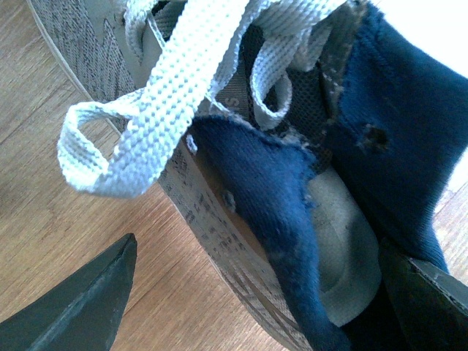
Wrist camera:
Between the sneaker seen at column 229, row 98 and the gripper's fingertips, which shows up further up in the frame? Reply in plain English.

In the frame, the sneaker seen at column 229, row 98 appears further up.

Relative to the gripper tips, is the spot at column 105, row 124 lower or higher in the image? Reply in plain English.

In the image, the spot at column 105, row 124 appears higher than the gripper tips.

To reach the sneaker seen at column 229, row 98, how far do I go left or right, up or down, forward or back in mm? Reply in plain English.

I can touch the sneaker seen at column 229, row 98 with my fingertips by moving 9 millimetres left, 52 millimetres up and 6 millimetres back.

